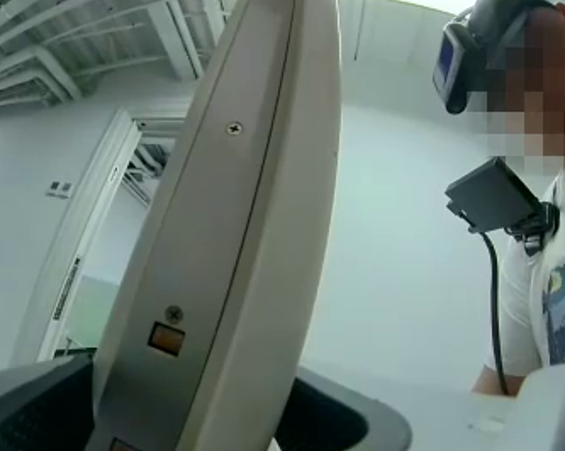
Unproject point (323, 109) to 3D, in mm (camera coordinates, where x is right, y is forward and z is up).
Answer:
(19, 110, 49)

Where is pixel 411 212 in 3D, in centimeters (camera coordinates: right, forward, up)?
(53.2, 109.3, 5.3)

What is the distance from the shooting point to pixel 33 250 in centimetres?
103.7

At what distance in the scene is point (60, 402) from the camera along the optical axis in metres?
0.05

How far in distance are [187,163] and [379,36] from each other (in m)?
1.67

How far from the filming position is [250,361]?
2.92 inches

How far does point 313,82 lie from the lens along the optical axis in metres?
0.11

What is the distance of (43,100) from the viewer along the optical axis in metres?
1.38

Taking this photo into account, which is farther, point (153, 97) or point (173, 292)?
point (153, 97)

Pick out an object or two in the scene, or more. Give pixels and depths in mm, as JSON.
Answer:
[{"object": "door", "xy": [238, 212], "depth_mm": 93}]

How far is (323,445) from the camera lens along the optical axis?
0.237 feet

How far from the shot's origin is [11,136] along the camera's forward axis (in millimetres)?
1308

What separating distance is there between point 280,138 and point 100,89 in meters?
2.16

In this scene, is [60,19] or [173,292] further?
[60,19]

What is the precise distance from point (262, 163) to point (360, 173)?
1.10 meters

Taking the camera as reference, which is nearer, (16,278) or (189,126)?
(189,126)

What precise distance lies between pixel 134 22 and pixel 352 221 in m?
1.73

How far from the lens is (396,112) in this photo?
1264 millimetres
